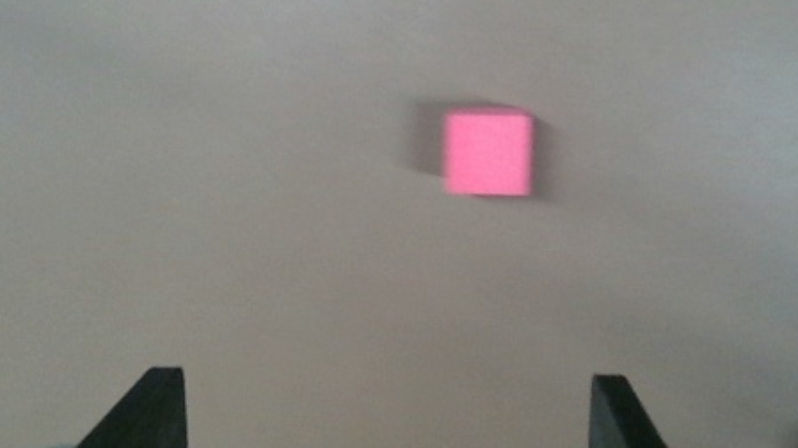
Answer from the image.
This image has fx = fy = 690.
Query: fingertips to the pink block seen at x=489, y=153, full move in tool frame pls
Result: 5.2 centimeters to the right, 3.0 centimeters up, 34.7 centimeters forward
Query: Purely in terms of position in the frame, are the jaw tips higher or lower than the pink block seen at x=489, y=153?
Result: Lower
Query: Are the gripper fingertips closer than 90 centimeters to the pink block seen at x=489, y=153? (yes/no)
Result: Yes
